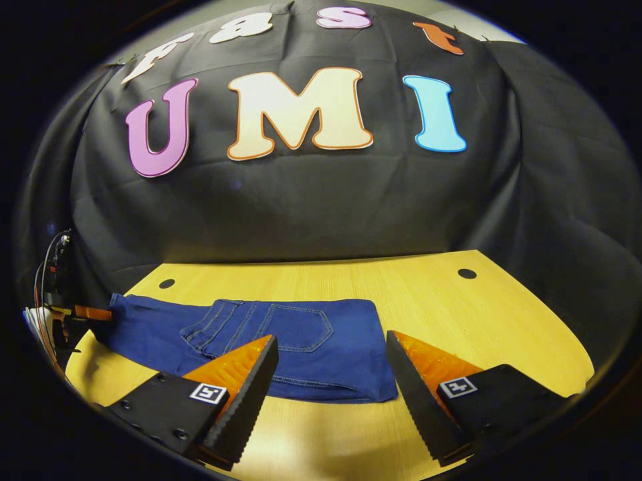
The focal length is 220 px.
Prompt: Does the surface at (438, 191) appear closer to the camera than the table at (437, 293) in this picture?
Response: no

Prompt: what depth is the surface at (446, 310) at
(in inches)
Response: 15 in

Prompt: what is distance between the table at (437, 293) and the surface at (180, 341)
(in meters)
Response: 0.57 m

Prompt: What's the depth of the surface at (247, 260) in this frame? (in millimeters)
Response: 632 mm

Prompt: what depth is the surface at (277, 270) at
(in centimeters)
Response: 59 cm

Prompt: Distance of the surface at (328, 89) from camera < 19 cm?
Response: no

